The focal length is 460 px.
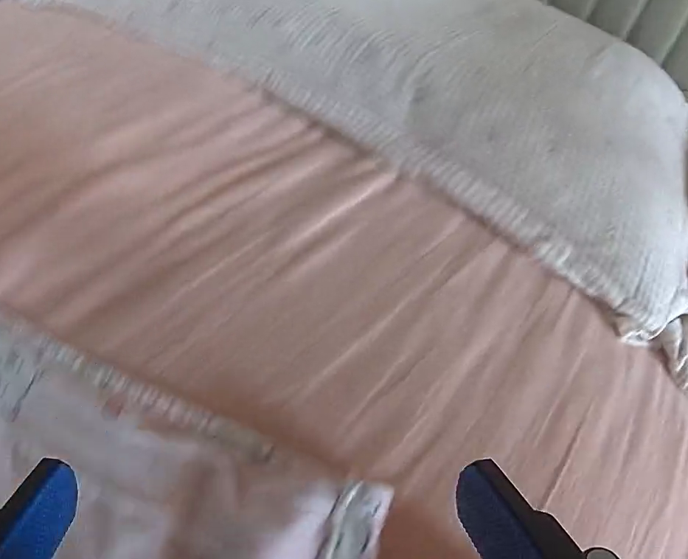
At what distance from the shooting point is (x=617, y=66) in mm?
443

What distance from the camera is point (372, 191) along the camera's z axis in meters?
0.279

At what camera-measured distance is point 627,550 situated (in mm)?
164

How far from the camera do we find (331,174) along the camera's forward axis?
285 mm

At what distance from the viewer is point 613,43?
43.1cm

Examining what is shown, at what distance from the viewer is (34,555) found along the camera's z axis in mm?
63
